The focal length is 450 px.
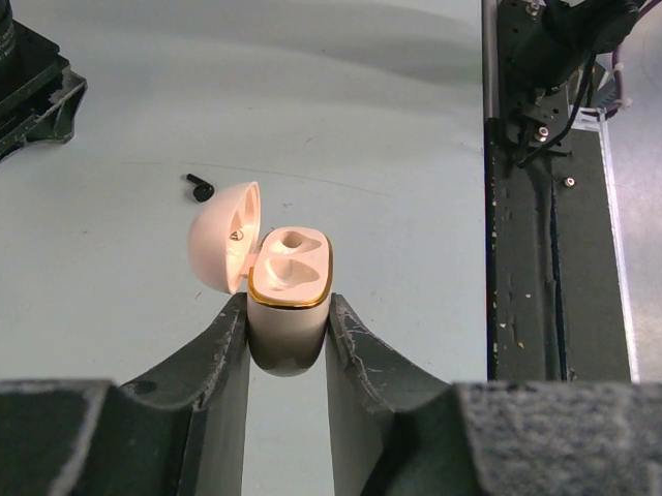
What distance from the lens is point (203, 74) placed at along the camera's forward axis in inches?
16.62

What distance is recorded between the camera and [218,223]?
0.381 ft

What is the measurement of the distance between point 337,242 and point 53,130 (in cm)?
24.8

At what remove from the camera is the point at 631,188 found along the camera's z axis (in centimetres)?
46.7

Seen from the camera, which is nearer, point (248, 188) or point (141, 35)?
point (248, 188)

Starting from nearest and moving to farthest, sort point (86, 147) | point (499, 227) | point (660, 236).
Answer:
1. point (86, 147)
2. point (499, 227)
3. point (660, 236)

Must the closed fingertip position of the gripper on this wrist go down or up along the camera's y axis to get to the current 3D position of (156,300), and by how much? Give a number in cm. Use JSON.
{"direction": "down", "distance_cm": 2.2}

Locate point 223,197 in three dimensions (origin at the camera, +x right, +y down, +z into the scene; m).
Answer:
(-0.030, -0.014, 0.124)

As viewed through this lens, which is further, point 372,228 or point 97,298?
point 372,228

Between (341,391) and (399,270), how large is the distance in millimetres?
296

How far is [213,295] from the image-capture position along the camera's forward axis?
0.351 m

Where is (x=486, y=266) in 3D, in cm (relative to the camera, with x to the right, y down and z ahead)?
(13.8, 1.6, 41.0)

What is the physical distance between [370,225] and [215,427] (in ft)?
1.087

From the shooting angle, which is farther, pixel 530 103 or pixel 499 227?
pixel 530 103

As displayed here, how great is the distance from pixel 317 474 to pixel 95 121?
0.349m

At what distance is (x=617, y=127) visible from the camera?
49.3 cm

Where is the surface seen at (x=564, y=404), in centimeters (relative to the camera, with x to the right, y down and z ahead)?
(1.7, 1.2, 3.4)

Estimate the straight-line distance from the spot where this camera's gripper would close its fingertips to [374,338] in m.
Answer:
0.047

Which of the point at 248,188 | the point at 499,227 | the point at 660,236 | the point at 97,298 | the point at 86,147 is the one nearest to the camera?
the point at 248,188

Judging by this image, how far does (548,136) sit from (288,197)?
0.271m

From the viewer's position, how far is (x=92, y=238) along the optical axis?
13.67 inches

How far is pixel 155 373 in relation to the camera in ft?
0.272

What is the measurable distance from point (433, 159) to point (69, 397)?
1.419 feet

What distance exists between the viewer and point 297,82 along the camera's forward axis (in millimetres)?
440

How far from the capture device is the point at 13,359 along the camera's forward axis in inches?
12.04

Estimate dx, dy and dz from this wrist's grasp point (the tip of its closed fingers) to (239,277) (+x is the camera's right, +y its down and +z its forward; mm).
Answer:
(-12, -11, -28)

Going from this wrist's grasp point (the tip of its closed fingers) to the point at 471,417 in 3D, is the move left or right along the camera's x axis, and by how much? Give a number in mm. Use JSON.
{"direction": "right", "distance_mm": 25}
